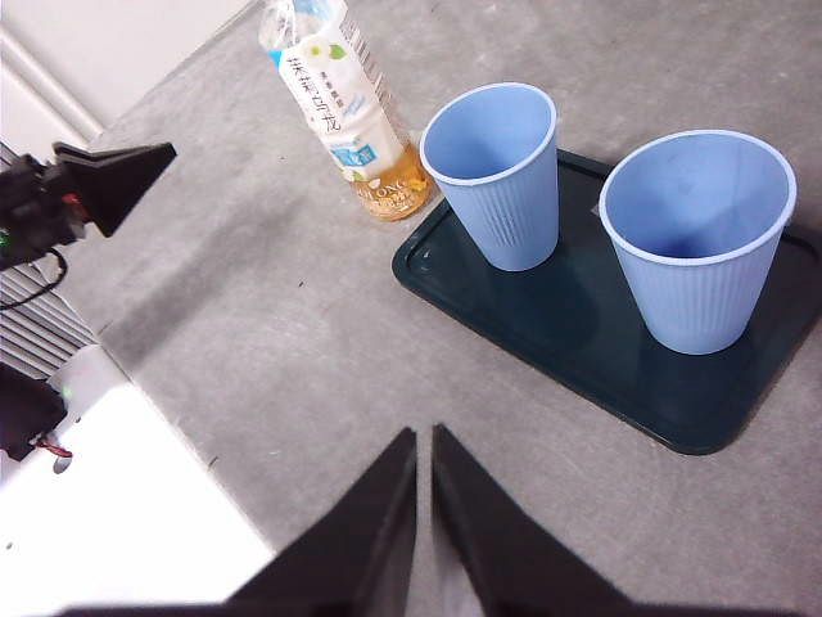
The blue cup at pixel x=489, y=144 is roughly 7.7 centimetres across.
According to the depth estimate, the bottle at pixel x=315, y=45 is 36.4 centimetres from the camera.
